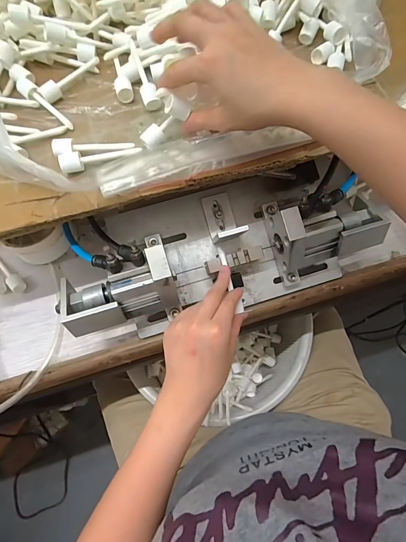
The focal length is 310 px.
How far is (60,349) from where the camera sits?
0.410 meters

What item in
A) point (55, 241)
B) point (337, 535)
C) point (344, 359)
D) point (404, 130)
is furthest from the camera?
point (344, 359)

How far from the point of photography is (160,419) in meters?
0.306

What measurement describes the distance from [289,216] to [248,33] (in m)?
0.173

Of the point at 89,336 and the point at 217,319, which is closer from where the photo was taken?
the point at 217,319

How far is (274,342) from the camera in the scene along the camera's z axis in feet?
2.195

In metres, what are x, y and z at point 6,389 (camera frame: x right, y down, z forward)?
(-0.243, 0.146, 0.385)

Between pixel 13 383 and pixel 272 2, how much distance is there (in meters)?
0.558

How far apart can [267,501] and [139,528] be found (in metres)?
0.136

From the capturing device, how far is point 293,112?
239mm

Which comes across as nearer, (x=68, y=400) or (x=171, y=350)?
(x=171, y=350)

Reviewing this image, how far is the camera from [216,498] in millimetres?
238

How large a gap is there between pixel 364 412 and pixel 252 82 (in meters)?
0.494

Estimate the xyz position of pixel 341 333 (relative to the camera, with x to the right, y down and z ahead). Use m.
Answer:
(0.273, 0.123, 0.617)

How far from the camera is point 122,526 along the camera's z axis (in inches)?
10.94

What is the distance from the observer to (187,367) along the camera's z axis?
300 mm

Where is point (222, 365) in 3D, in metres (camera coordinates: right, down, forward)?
(0.019, 0.091, 0.302)

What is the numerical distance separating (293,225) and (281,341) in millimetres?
387

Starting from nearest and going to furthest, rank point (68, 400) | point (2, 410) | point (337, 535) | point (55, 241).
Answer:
point (337, 535), point (2, 410), point (55, 241), point (68, 400)

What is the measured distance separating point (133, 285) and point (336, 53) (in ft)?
1.160

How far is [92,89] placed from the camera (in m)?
0.367

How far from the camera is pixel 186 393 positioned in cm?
30.0
